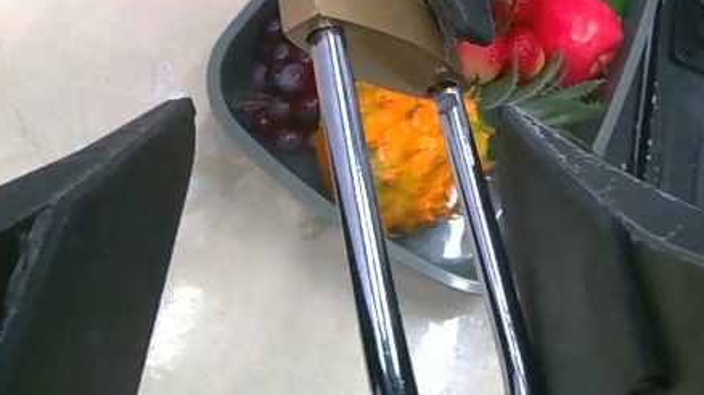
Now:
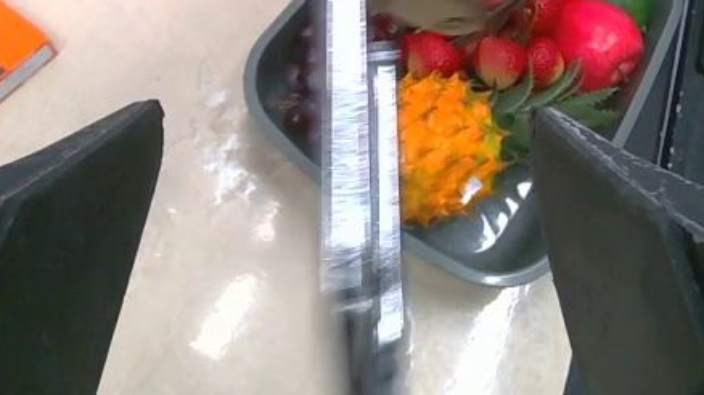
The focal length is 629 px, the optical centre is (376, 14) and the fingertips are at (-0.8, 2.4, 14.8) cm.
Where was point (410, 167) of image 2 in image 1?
[395, 171]
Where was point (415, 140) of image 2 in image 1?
[400, 141]
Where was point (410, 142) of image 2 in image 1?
[395, 143]
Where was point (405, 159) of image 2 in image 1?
[390, 162]
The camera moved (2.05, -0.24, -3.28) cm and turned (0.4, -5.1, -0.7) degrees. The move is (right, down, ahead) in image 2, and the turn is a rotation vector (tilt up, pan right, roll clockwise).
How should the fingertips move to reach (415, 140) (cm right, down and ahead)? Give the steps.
Same point in image 1: (400, 141)
Lens distortion: small
Without the rotation = (400, 141) rotated by (-0.4, 5.1, 0.7) degrees = (455, 147)
Shift in x = 455 - 415 = 40 px
Pixels from centre = 455 - 376 = 79 px
Depth = (focal length * move right - pixels from centre * move ahead) / shift = (629 * 2.05 - 79 * (-3.28)) / 40 = (1289.45 - (-259.12)) / 40 = 1548.57 / 40 = 38.7 cm
Right of the camera = (x - centre x) * depth / focal length = (415 - 376) * 38.7 / 629 = 2.4 cm
Down from the camera = (y - centre y) * depth / focal length = (140 - 14) * 38.7 / 629 = 7.8 cm
Offset = (right, down, depth) - fingertips = (2.4, 7.8, 38.7) - (-0.8, 2.4, 14.8) = (3.2, 5.4, 23.9) cm
Between the fingers? no
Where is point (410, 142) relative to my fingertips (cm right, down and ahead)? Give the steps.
Same point in image 1: (395, 143)
Lens distortion: small
Without the rotation = (395, 143) rotated by (-0.4, 5.1, 0.7) degrees = (450, 149)
Shift in x = 450 - 410 = 40 px
Pixels from centre = 450 - 376 = 74 px
Depth = (focal length * move right - pixels from centre * move ahead) / shift = (629 * 2.05 - 74 * (-3.28)) / 40 = (1289.45 - (-242.72)) / 40 = 1532.17 / 40 = 38.3 cm
Right of the camera = (x - centre x) * depth / focal length = (410 - 376) * 38.3 / 629 = 2.1 cm
Down from the camera = (y - centre y) * depth / focal length = (142 - 14) * 38.3 / 629 = 7.8 cm
Offset = (right, down, depth) - fingertips = (2.1, 7.8, 38.3) - (-0.8, 2.4, 14.8) = (2.9, 5.4, 23.5) cm
Between the fingers? no
